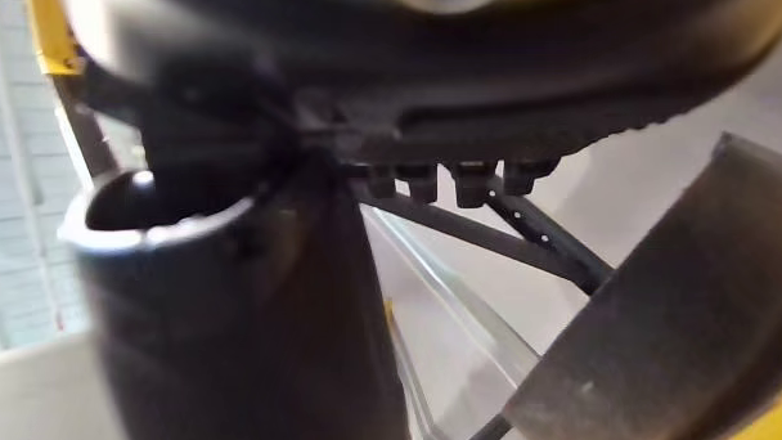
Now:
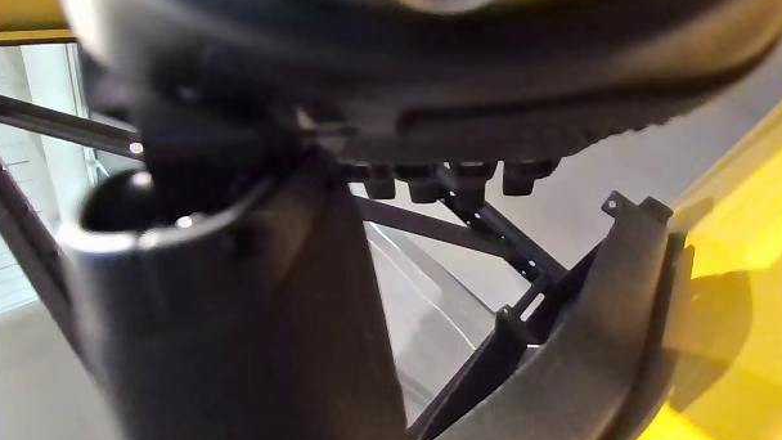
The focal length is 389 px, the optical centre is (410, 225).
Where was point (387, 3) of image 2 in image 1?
on the gripper
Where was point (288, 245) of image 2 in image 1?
on the gripper
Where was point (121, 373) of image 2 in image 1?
on the gripper
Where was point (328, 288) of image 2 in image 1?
on the gripper
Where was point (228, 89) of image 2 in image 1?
on the gripper
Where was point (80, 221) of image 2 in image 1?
on the gripper
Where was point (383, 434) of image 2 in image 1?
on the gripper
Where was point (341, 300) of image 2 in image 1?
on the gripper
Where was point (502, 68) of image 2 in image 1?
on the gripper
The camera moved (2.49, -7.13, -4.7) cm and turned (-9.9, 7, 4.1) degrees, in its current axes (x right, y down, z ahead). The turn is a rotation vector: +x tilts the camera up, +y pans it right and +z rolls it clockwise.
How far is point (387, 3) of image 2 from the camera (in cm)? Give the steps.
Same point in image 1: it moves with the camera, so can't triangulate
Depth by eye ≈ 5.1 cm
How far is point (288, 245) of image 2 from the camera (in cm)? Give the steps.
Same point in image 1: it moves with the camera, so can't triangulate
Depth by eye ≈ 5.7 cm
